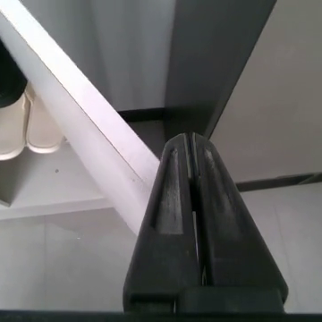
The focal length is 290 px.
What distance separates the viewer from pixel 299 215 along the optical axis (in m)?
0.974

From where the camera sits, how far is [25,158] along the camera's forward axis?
0.804 metres

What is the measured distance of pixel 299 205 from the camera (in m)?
0.982

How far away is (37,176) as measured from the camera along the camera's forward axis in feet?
2.596

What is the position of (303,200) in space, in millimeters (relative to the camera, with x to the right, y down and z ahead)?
(486, 136, 983)

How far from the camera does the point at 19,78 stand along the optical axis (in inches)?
14.70

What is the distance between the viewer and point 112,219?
3.034ft

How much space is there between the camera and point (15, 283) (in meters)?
0.873

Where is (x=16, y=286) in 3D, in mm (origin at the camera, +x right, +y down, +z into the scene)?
(-431, 374, 871)

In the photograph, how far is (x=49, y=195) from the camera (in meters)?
0.778

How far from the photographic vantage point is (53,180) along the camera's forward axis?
0.789 metres
